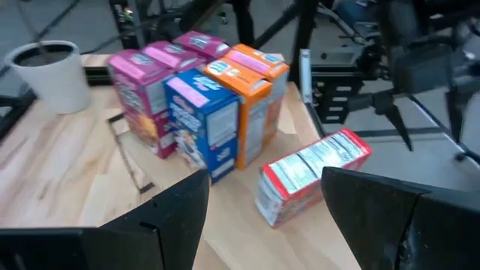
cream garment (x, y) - no cream garment in view
